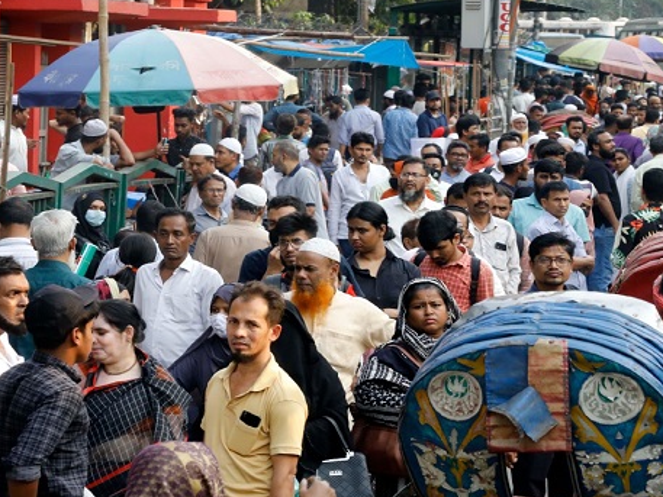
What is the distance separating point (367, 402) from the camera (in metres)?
7.26

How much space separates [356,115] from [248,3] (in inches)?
738

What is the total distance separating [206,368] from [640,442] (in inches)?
79.3

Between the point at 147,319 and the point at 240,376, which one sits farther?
the point at 147,319

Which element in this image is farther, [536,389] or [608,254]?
[608,254]

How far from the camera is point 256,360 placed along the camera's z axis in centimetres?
602

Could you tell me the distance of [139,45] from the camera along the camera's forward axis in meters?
13.0

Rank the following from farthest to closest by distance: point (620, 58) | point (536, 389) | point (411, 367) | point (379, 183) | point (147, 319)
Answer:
point (620, 58) > point (379, 183) > point (147, 319) > point (411, 367) > point (536, 389)

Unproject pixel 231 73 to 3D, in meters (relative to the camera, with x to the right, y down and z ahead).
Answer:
(-0.72, -1.27, 12.90)

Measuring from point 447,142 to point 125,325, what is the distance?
11.8m

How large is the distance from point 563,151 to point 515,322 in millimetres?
8724

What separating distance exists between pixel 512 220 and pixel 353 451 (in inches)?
200

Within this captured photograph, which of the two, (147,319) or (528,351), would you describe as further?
(147,319)

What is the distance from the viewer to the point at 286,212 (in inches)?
389

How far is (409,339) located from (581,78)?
29.6 metres

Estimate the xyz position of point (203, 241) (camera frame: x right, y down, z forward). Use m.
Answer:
(-0.72, -0.04, 10.10)

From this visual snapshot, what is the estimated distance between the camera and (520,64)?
1814 inches

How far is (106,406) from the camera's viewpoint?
20.4ft

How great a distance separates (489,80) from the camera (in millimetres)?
27522

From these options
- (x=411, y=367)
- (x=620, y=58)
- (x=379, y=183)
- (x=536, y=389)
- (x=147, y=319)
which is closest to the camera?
(x=536, y=389)

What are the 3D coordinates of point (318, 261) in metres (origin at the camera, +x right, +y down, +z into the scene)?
(-0.06, 0.06, 7.72)

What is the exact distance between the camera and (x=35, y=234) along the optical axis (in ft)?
26.6

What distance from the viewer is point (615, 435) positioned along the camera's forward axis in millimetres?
5558
